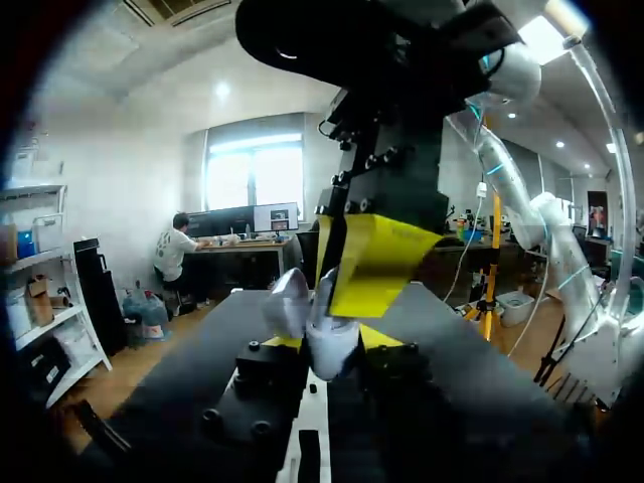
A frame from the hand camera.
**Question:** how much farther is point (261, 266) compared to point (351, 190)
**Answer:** 220 centimeters

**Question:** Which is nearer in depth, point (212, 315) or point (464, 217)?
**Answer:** point (212, 315)

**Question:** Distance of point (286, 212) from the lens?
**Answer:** 253 centimeters

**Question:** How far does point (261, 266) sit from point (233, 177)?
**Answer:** 148 centimeters

